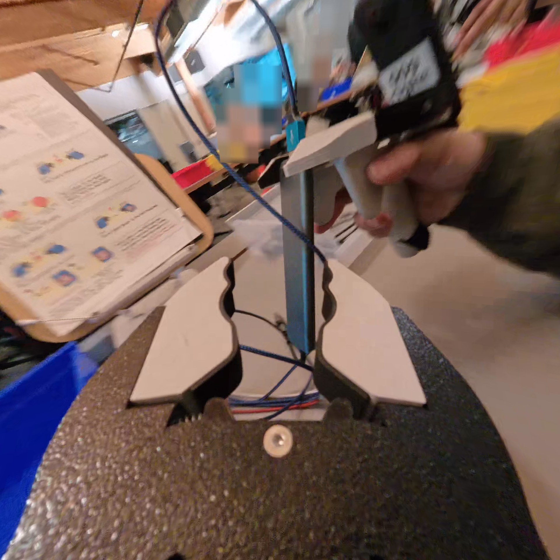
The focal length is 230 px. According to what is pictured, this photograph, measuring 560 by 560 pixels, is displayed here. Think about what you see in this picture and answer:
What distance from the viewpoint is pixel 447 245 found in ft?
1.141

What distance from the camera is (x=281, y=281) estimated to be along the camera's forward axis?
44.4cm

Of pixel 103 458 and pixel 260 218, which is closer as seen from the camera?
pixel 103 458

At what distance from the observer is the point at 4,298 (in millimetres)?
348

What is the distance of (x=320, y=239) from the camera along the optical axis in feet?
1.184

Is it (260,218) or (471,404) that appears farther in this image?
(260,218)

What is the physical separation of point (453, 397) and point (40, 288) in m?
0.517

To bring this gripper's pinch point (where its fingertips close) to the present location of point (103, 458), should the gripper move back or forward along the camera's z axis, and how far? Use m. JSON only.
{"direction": "back", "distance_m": 0.094}

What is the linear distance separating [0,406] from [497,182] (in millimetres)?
581

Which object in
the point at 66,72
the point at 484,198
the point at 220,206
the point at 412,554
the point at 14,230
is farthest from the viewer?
the point at 66,72

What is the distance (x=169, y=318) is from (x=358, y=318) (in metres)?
0.068

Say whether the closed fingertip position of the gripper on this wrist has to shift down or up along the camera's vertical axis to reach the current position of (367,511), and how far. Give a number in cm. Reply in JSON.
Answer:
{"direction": "down", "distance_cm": 5.0}

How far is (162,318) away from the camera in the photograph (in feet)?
0.278

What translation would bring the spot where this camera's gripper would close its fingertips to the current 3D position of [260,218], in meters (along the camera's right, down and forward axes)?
(-0.050, -0.146, 0.453)

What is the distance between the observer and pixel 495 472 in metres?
0.048

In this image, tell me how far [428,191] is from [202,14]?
231.23 inches

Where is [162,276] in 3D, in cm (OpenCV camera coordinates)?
(-22.4, -0.7, 44.7)

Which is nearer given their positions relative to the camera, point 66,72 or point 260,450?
point 260,450

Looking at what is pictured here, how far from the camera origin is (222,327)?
0.081 metres

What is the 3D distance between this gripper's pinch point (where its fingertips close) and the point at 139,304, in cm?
56.9

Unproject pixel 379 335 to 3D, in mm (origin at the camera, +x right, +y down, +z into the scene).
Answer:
(33, 19, 78)

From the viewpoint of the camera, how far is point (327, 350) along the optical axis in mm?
73

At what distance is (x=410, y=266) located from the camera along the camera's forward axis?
34.4 cm

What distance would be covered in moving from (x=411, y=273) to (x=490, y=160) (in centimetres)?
18.7

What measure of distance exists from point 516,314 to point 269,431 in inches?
11.96

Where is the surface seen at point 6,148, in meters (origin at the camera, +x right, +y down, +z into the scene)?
(-0.460, -0.221, 0.395)

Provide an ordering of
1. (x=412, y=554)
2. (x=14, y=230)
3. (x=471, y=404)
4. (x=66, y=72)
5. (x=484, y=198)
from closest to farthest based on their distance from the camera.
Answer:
1. (x=412, y=554)
2. (x=471, y=404)
3. (x=484, y=198)
4. (x=14, y=230)
5. (x=66, y=72)
